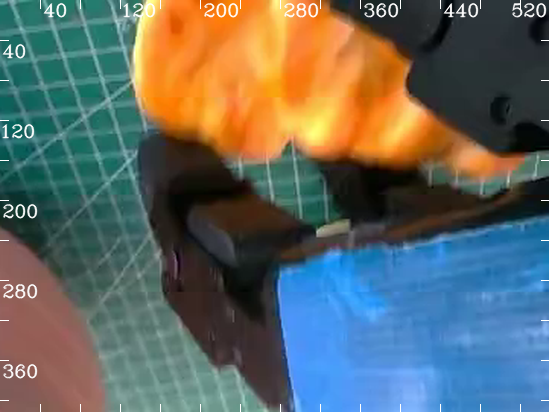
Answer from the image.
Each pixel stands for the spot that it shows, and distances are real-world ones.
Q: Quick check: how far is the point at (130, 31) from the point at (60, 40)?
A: 22 millimetres.
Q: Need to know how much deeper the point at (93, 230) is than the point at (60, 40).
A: 50 millimetres.
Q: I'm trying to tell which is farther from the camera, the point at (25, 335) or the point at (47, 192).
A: The point at (47, 192).
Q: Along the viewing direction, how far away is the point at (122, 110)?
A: 194 millimetres.
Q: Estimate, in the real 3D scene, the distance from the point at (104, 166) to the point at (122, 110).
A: 25 millimetres.
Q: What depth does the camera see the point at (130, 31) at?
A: 176 millimetres.
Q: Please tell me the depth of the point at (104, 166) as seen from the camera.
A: 209 millimetres.
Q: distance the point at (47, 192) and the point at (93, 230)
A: 23 millimetres.
